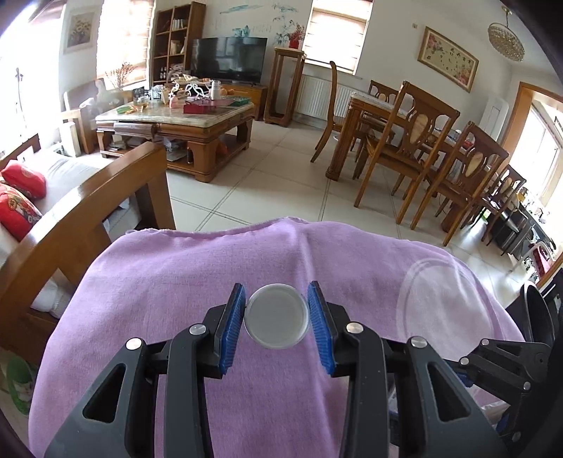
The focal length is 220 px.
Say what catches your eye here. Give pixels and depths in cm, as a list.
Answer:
- purple cloth (176, 275): 14.6 cm

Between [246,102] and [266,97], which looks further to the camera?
[266,97]

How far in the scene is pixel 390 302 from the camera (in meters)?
0.161

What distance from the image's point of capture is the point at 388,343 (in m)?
0.068

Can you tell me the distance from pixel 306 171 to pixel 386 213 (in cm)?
79.0

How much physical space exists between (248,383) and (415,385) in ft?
0.317

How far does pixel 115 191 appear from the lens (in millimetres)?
518

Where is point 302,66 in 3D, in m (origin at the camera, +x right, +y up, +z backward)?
(0.349, 2.256, -2.237)

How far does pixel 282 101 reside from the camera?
269.6 centimetres

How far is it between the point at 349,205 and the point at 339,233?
1518 mm

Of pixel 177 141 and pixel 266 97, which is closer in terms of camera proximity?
pixel 177 141

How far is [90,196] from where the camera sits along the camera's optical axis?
0.431 metres

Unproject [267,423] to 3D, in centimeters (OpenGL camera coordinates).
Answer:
(-0.5, -10.9, -9.2)

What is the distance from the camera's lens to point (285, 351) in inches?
4.98

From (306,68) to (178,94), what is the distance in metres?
1.917

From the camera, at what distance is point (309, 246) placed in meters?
0.185

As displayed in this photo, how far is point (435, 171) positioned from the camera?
1.343m

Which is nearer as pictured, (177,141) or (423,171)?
(423,171)
